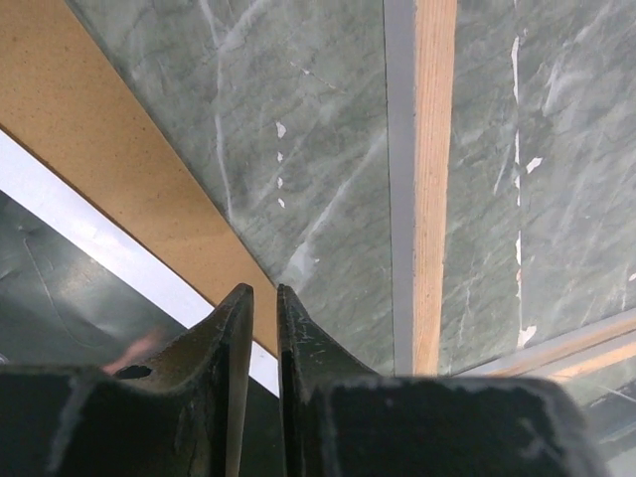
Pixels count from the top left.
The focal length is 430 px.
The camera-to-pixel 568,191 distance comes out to 0.232 metres.
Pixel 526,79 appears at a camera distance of 0.188 metres.
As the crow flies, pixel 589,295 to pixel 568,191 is 0.095 metres.
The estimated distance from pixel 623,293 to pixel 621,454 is 0.248 metres.
